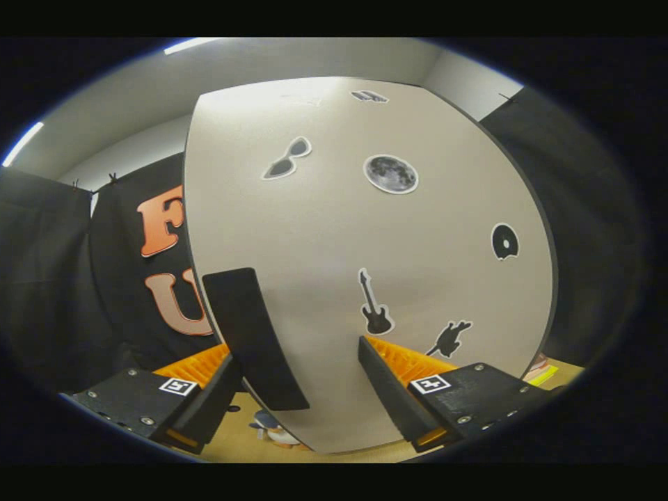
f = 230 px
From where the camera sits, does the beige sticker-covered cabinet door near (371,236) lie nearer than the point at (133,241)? Yes.
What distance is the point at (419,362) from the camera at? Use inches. The point at (419,362) sits about 3.9 inches away.
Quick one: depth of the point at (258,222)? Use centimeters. 15.2 centimeters from the camera.
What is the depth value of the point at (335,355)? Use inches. It's 5.9 inches away.
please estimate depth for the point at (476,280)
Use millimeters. Its depth is about 173 millimeters.
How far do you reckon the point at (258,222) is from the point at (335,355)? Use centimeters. 12.6 centimeters or so.
